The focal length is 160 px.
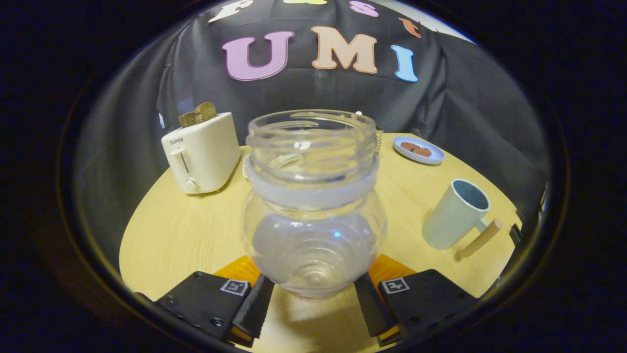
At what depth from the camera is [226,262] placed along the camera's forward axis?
16.6cm

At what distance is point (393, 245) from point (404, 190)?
161mm

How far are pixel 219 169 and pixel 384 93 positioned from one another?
829 millimetres

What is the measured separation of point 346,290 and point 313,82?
2.503 ft

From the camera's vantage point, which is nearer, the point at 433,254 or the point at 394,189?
the point at 433,254

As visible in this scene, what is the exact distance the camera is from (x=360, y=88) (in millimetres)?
623

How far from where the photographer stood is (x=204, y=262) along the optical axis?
0.16 meters

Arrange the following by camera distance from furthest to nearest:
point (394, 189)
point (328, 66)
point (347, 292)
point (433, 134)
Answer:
point (433, 134), point (328, 66), point (394, 189), point (347, 292)

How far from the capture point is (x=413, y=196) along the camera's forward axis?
0.29 meters

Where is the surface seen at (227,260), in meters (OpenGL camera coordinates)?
(-0.124, -0.122, -0.169)

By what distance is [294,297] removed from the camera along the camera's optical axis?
13.7cm

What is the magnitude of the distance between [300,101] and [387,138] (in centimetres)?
41.4

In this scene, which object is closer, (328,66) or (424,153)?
(424,153)

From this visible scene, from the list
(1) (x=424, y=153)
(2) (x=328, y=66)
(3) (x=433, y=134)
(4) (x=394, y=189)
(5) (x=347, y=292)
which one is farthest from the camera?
(3) (x=433, y=134)

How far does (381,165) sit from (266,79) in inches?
23.13

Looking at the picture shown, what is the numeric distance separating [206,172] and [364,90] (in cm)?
75.7

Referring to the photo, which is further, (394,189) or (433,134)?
(433,134)

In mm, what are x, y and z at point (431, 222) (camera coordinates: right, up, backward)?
(173, -69, -192)

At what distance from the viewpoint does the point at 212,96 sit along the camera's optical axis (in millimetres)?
470

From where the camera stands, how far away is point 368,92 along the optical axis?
2.119 ft

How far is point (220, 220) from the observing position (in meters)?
0.23

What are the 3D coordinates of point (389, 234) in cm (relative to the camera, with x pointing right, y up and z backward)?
(11.0, -9.1, -21.8)

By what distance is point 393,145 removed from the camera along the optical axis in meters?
0.50
